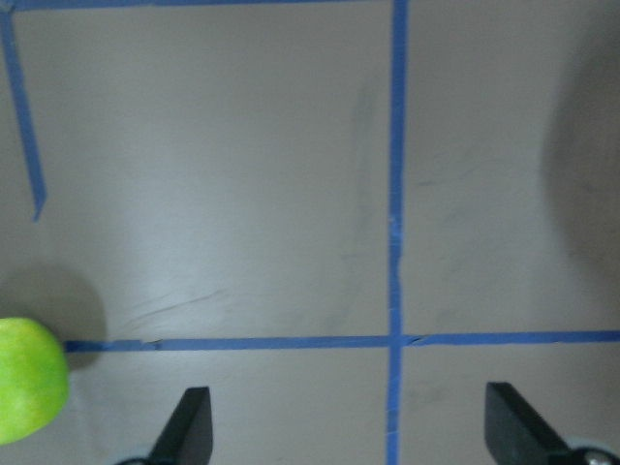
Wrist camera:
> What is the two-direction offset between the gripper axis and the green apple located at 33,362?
left by 19.3 centimeters; down by 4.1 centimeters
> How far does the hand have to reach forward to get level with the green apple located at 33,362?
12.6 centimeters
